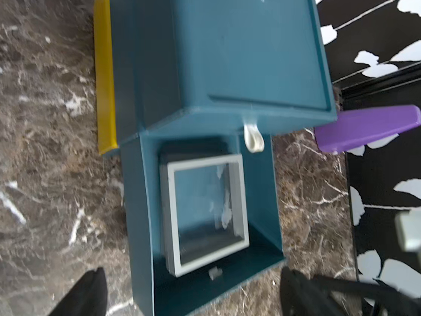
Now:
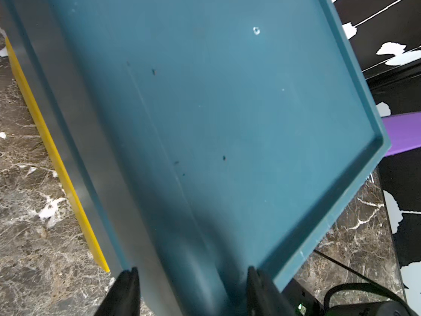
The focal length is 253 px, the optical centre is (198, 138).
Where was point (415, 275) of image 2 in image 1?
[369, 262]
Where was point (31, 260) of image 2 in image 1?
[56, 135]
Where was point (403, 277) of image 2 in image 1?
[359, 263]
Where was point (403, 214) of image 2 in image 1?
[365, 208]
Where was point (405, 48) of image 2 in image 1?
[378, 59]
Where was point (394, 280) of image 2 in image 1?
[348, 257]
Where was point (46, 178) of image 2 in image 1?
[74, 80]
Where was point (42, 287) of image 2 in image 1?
[61, 157]
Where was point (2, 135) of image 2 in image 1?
[47, 39]
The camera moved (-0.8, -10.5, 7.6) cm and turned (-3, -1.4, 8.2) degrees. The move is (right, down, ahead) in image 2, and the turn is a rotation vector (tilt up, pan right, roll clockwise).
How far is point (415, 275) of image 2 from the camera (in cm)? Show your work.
Match in image 1: (369, 262)
Lens distortion: small, but non-square pixels can throw off triangulation
Depth by eye ≈ 62.7 cm
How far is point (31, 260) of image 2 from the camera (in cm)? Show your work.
Match in image 1: (56, 135)
Lens distortion: small, but non-square pixels can throw off triangulation
Depth by eye ≈ 24.3 cm
